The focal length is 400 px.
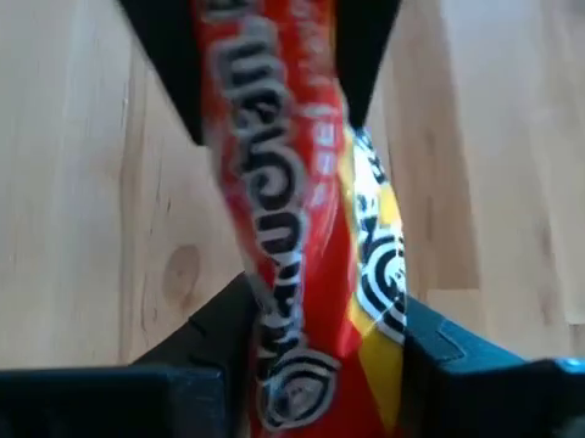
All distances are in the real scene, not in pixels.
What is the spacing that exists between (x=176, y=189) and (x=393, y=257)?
6.05 inches

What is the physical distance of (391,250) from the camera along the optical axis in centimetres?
7.2

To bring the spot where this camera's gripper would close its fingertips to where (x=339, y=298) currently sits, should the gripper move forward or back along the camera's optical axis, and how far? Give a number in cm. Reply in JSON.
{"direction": "back", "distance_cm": 4.4}

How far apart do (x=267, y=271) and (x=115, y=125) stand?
0.587ft

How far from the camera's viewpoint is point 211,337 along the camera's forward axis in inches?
2.64

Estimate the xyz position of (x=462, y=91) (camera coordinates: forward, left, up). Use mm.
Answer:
(236, -99, 75)

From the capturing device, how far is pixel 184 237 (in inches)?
7.76

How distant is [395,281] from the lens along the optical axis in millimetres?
71

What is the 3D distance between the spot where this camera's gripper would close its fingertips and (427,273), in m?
0.118

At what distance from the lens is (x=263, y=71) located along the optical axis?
0.061 metres

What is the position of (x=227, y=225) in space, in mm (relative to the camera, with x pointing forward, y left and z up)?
(201, 34, -3)

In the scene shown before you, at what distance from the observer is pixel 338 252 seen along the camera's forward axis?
66 mm

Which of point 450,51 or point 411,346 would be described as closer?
point 411,346

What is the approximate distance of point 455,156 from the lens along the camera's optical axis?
226mm

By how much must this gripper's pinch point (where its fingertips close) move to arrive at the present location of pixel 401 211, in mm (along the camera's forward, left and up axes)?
(105, -53, 23)

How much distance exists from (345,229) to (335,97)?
0.85 inches

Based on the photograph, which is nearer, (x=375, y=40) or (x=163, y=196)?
(x=375, y=40)

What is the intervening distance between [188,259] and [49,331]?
72 mm

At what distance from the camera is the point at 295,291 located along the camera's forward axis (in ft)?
0.210

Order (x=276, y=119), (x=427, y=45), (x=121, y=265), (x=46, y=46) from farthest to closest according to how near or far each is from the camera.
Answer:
(x=427, y=45), (x=46, y=46), (x=121, y=265), (x=276, y=119)

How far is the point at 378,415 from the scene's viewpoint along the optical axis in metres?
0.068

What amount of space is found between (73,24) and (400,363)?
24.5cm

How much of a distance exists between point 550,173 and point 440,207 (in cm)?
7.0

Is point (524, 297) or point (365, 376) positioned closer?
point (365, 376)

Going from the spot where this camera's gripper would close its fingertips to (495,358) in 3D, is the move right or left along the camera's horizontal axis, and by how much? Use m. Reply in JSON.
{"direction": "right", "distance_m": 0.026}

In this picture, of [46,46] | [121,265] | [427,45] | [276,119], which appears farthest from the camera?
[427,45]

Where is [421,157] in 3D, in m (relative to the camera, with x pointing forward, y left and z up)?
(0.223, -0.071, 0.034)
